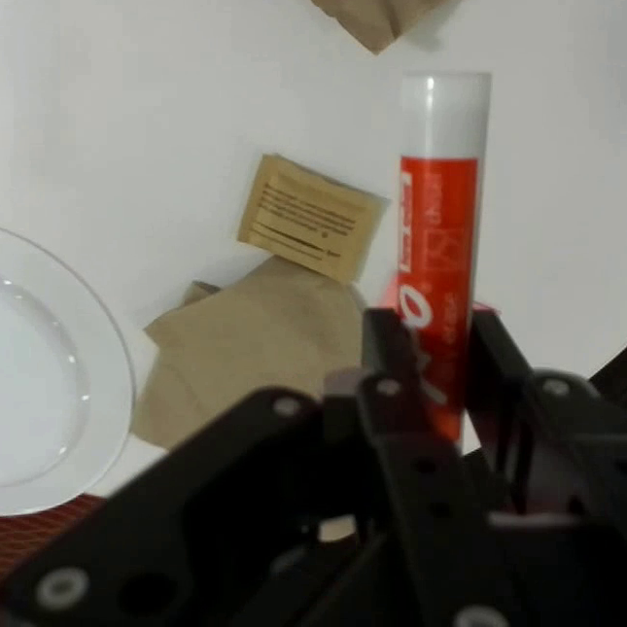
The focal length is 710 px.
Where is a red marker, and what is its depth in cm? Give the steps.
Location: (446, 98)
Endpoints: (398, 255), (473, 257)
Size in the image = sqrt((473 - 398)**2 + (257 - 255)**2) = 75 px
Actual size ~ 1.5 cm
Depth = focal length * actual size / size in the image = 710 * 1.5 / 75 = 14.2 cm
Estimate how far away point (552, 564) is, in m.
0.09
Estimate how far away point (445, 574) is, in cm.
7.6
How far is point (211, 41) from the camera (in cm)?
33.5
